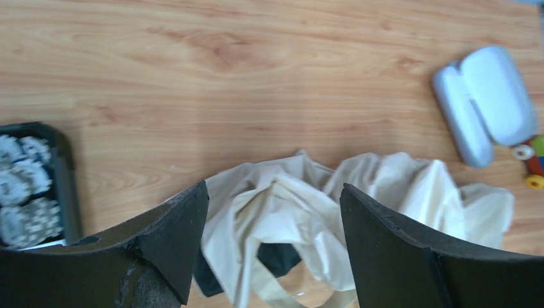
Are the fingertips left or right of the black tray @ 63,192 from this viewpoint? right
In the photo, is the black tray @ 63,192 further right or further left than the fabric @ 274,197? left
